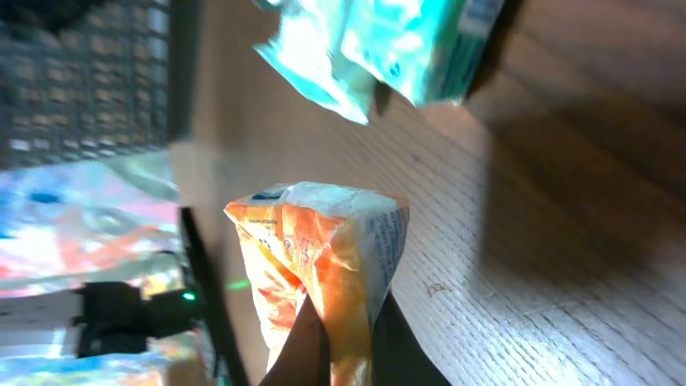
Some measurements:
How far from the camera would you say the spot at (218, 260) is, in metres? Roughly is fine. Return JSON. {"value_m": 0.49}
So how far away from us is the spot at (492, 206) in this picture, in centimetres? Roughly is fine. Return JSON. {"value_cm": 13}
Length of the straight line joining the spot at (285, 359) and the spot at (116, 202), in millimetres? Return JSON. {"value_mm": 1097}
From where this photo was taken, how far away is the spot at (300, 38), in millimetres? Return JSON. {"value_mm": 162}
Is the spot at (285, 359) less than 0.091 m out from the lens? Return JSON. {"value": true}
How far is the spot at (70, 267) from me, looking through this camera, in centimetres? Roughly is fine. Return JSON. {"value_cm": 101}
